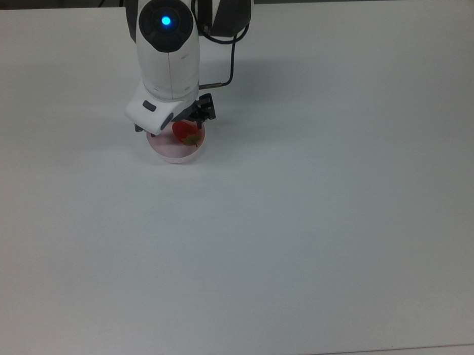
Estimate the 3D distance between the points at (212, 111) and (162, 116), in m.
0.162
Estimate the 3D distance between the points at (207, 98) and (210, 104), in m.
0.012
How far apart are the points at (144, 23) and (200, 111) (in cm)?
30.6
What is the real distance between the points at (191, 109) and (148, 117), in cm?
10.6
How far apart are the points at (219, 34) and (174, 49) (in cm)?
13.3
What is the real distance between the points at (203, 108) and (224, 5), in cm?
22.5
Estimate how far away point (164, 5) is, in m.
0.565
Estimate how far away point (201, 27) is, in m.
0.649
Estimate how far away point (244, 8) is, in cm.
63.7
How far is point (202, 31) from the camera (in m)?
0.661
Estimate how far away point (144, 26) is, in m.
0.561
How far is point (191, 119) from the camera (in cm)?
83.0
